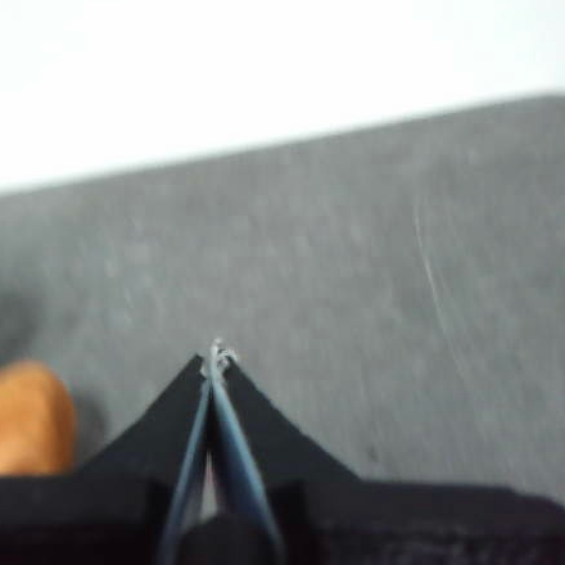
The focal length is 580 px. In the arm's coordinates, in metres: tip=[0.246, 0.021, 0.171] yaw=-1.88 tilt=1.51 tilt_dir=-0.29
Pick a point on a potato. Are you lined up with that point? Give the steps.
Potato: at (17, 420)
Where the gripper would land if lowered vertically: below the image
Gap right in the image ≈ -0.121 m
Gap up in the image ≈ 0.124 m
Image right, in the arm's axes = (cos(yaw), sin(yaw)) = (cos(-1.88), sin(-1.88)) = (-0.304, -0.953)
Image up, in the arm's axes = (-sin(yaw), cos(yaw)) = (0.953, -0.304)
Move = gap right × image right + gap up × image up = -0.121 × (-0.304, -0.953) + 0.124 × (0.953, -0.304) = (0.155, 0.078) m
New position = tip + move = (0.246, 0.021) + (0.155, 0.078) = (0.401, 0.099) m
Length of the move = √(0.155² + 0.078²) = 0.174 m
Lined up (within 0.02 m)? 0.174 ≥ 0.02, so no
